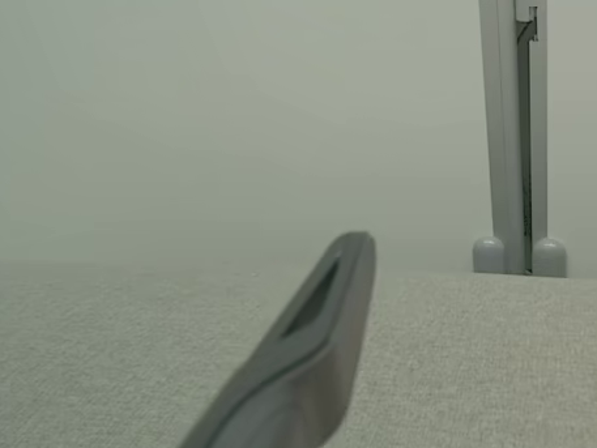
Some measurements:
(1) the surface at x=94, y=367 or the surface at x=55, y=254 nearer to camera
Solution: The surface at x=94, y=367
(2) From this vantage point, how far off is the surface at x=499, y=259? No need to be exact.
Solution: 70 centimeters
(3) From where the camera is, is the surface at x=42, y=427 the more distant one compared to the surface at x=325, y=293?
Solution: Yep
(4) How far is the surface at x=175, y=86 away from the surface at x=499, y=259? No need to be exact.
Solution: 42 centimeters
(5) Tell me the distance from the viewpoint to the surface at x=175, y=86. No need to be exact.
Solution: 80 centimeters
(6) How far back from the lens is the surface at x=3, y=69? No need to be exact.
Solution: 90 centimeters
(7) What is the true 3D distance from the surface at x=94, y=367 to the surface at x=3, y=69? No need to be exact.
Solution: 60 centimeters
